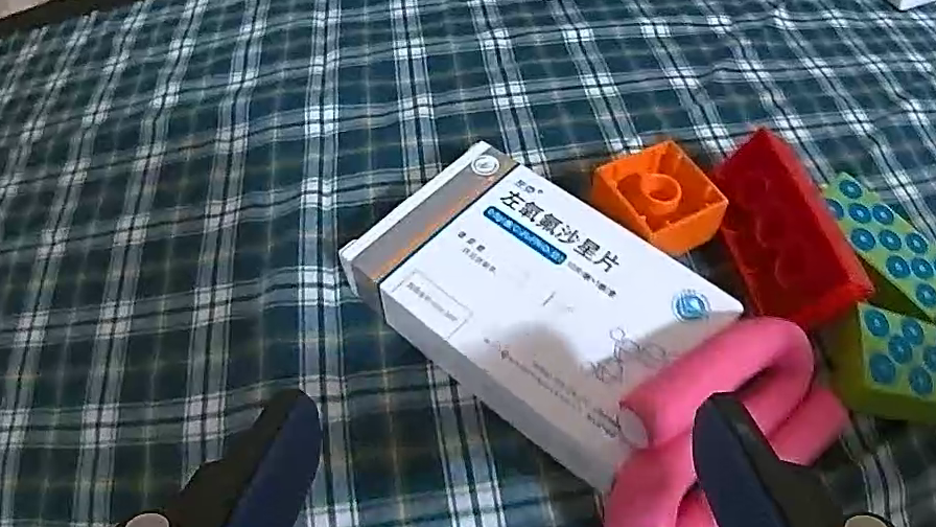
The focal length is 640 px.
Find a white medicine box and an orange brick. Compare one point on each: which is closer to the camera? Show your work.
White medicine box: pixel (531, 315), depth: about 17.2 cm
Orange brick: pixel (656, 205), depth: about 19.6 cm
Depths: 17.2 < 19.6
Closer: white medicine box
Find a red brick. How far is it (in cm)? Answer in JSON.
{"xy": [787, 242], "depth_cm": 18.1}
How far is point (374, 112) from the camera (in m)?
0.25
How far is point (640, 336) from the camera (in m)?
0.17
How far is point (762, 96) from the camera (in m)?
0.26
